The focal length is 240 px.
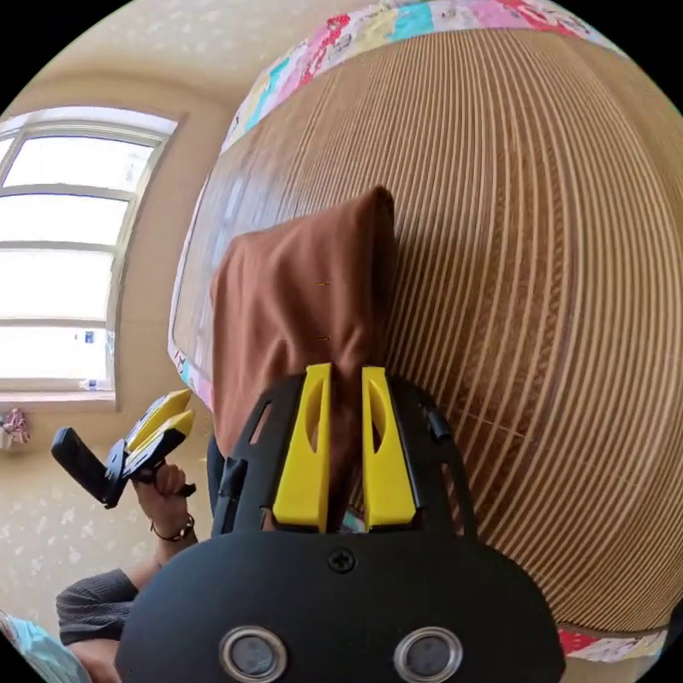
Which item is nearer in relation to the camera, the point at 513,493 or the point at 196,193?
the point at 513,493

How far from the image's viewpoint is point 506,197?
0.146m

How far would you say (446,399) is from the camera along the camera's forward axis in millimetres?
162

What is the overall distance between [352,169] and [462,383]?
10.96 inches

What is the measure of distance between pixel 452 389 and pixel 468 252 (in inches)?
4.19

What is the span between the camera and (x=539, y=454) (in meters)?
0.110

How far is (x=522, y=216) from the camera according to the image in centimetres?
13.8

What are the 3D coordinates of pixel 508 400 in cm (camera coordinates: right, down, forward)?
(11.2, 3.6, 13.2)

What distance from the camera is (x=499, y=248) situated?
0.150 meters

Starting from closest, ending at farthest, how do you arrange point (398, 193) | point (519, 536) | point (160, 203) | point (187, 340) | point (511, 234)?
point (519, 536)
point (511, 234)
point (398, 193)
point (187, 340)
point (160, 203)

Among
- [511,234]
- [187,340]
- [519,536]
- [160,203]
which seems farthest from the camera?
[160,203]

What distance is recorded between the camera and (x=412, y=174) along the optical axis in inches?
8.10

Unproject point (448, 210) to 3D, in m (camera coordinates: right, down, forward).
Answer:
(0.091, -0.114, 0.179)

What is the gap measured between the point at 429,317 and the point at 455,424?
0.085m

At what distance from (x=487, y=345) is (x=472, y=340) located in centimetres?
1.2

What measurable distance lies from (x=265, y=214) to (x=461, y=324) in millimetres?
388

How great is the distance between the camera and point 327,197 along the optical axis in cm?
28.7

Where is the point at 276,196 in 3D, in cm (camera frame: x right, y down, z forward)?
(-11.1, -25.9, 37.5)

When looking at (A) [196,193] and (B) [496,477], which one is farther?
(A) [196,193]

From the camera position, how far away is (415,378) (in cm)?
18.1

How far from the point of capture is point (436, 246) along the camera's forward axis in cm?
18.5

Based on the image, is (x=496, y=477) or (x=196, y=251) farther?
(x=196, y=251)

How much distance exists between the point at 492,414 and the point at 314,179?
0.362 meters
